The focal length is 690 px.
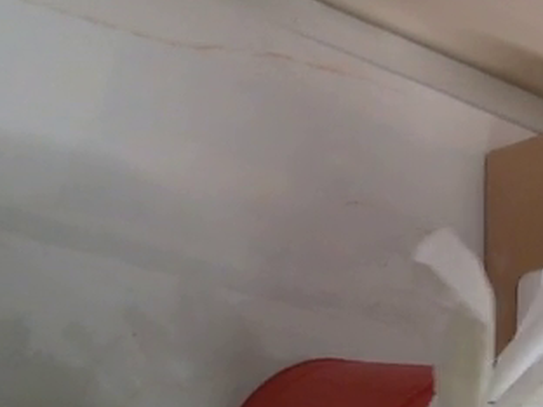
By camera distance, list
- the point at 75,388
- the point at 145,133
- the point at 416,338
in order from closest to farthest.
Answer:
the point at 75,388
the point at 145,133
the point at 416,338

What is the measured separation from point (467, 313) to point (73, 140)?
20.3 cm

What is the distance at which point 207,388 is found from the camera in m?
0.261

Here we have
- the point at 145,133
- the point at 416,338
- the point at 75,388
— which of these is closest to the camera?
the point at 75,388

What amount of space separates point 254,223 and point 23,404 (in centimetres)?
10.3

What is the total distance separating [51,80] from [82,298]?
7.9cm

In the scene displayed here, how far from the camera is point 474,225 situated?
1.047 ft

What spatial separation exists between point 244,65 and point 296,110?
2.9 centimetres

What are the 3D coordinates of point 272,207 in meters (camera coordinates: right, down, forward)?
(0.001, 0.002, 0.284)

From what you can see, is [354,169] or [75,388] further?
[354,169]

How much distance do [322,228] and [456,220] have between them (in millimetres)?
70

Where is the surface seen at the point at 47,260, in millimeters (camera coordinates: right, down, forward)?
(-76, 19, 250)

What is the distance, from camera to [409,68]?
324mm

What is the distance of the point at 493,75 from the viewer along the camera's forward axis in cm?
34.6

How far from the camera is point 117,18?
275 millimetres

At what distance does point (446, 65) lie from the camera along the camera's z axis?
0.334 m

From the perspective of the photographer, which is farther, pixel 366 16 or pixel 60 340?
pixel 366 16

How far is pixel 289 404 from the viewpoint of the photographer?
230 millimetres

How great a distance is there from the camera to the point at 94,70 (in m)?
0.268

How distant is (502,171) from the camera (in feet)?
1.028

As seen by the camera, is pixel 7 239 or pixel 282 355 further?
pixel 282 355

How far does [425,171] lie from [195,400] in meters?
0.144

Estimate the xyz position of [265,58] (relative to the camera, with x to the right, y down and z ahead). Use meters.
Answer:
(-0.002, -0.062, 0.295)
